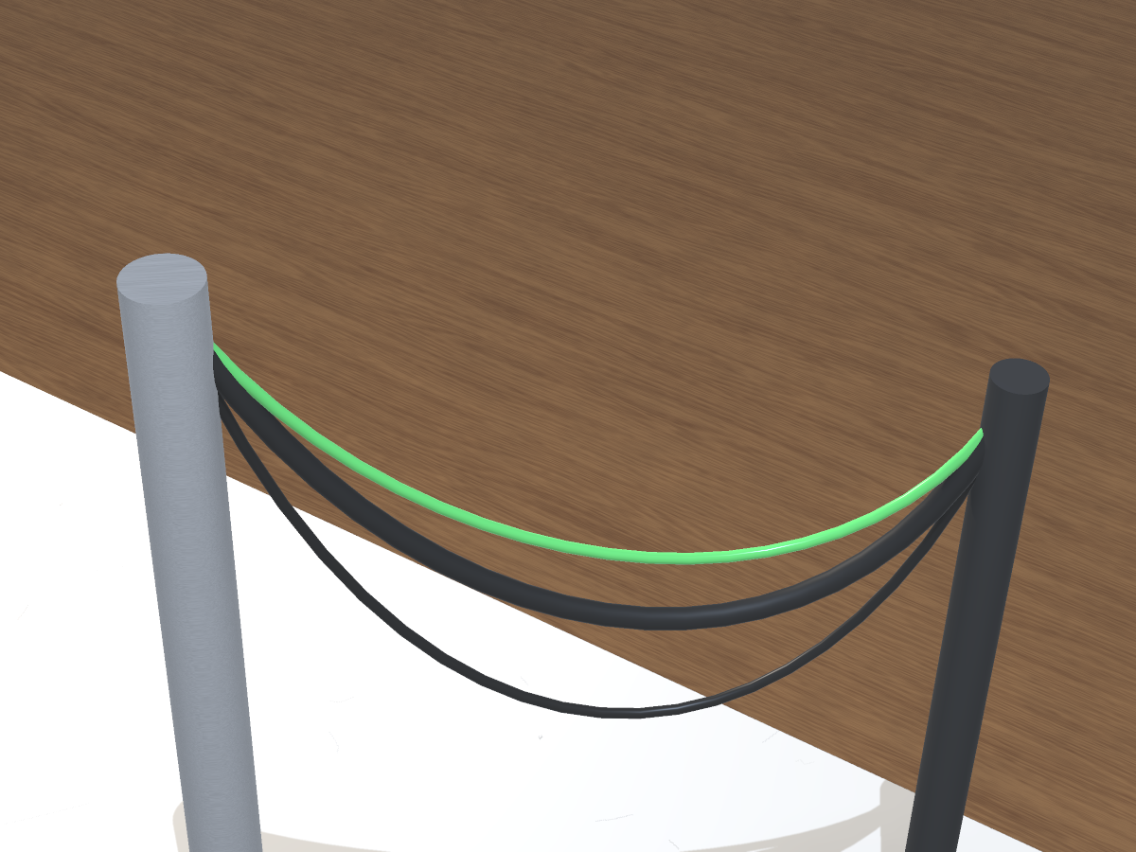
Query: Give the depth of pixel column 1105, row 399 relative to the camera. Reply in plain English.
Result: Depth: 248.9 centimeters.
Query: Not the pixel distance, the real one: how far is pixel column 417, row 789 from pixel column 680, row 353? Reply in plain English.
Result: About 167.9 centimeters, straight-line.
Query: Determine the distance from pixel column 911, row 776 to pixel column 955, row 839. Reply in plain English.
Result: 130.7 centimeters or so.
Query: Assess if pixel column 215, row 791 is at a larger distance from the camera than pixel column 680, row 353.
Result: no
Query: what's the real distance pixel column 1105, row 399 to pixel column 215, row 791
Reply in plain English.
Result: They're about 193.6 centimeters apart.
Query: how far away is pixel column 955, row 839 from the camera in this shot
Reply in plain English.
Result: 76.3 centimeters, roughly.
Query: Where along the depth axis is pixel column 417, row 789, counting from the camera? Reply in plain English.
Result: I'd estimate 88.5 centimeters.
